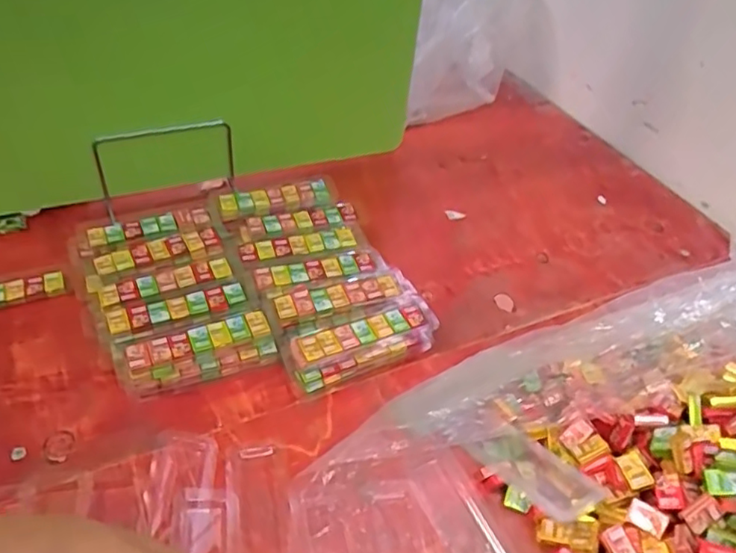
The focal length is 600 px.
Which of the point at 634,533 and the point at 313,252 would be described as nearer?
the point at 634,533

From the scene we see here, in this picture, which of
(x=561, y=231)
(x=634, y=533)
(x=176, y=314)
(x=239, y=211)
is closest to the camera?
(x=634, y=533)

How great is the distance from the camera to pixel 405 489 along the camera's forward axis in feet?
1.529

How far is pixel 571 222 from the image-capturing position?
753mm

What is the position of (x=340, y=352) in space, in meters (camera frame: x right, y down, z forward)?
(-0.025, 0.067, 0.530)

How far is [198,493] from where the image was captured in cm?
43.5

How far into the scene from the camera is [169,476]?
45.3 cm

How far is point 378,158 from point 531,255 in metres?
0.262

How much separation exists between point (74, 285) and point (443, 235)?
40.6 centimetres

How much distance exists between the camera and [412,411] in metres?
0.464

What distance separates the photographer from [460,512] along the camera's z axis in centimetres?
45.8

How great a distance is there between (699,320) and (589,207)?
14.05 inches

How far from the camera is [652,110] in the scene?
863 mm

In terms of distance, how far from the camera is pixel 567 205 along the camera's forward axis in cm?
77.4

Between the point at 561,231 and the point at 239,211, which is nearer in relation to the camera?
the point at 239,211

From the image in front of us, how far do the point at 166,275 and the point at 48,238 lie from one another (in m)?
0.179

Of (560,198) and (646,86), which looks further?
(646,86)

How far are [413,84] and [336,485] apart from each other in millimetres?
600

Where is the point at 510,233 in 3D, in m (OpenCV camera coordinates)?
(0.172, -0.052, 0.725)

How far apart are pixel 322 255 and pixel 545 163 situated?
40.1cm

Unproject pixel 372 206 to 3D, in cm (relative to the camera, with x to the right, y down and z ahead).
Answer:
(0.6, -8.7, 74.2)

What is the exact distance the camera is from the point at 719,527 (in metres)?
0.406

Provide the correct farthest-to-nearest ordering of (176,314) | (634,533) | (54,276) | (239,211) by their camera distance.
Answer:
(239,211) → (54,276) → (176,314) → (634,533)
